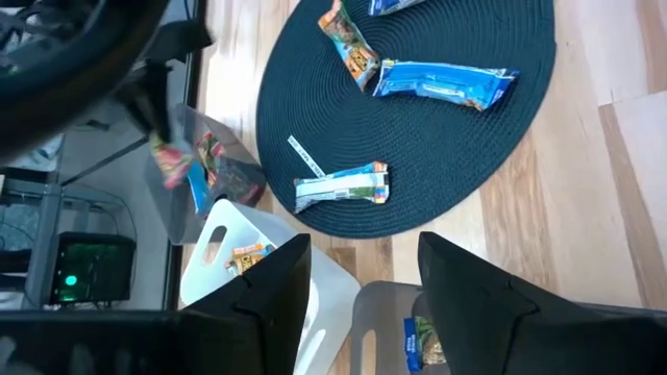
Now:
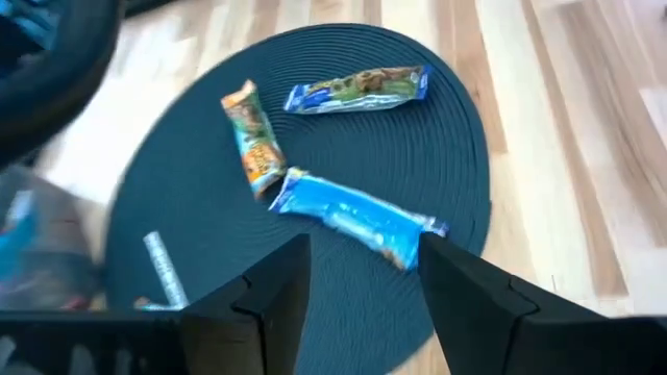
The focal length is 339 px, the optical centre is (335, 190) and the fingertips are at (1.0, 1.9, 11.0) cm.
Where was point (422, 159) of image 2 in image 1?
[492, 24]
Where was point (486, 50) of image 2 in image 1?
out of view
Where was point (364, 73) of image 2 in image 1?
out of view
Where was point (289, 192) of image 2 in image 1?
[386, 78]
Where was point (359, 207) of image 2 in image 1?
[442, 74]
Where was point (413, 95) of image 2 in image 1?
out of view
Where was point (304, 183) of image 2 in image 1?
[397, 69]
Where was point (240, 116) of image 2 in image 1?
[335, 30]
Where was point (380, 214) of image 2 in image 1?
[461, 75]
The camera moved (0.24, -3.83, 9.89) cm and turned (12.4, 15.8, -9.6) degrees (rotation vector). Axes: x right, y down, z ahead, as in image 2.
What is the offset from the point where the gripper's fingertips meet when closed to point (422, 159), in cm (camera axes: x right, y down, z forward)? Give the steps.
In image 1: (492, 24)
Lens distortion: small, but there's too little parallax to triangulate reliably
Estimated depth ≈ 26.1 cm
Right of the camera = (x − centre x) × depth / focal length = (422 − 335) × 26.1 / 339 = 6.7 cm
Down from the camera = (y − centre y) × depth / focal length = (159 − 190) × 26.1 / 339 = -2.4 cm
From the fingertips = (right, down, depth) − fingertips = (6.7, -2.4, 26.1) − (1.0, 1.9, 11.0) = (5.7, -4.3, 15.1) cm
Between the fingers? no
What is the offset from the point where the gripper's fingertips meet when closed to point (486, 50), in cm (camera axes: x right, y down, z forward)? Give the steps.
In image 1: out of view, so can't triangulate
Estimated depth ≈ 28.8 cm
Right of the camera ≈ 12.9 cm
Down from the camera ≈ -12.1 cm
From the fingertips = (right, down, depth) − fingertips = (12.9, -12.1, 28.8) − (1.0, 1.9, 11.0) = (11.9, -14.0, 17.8) cm
Between the fingers? no
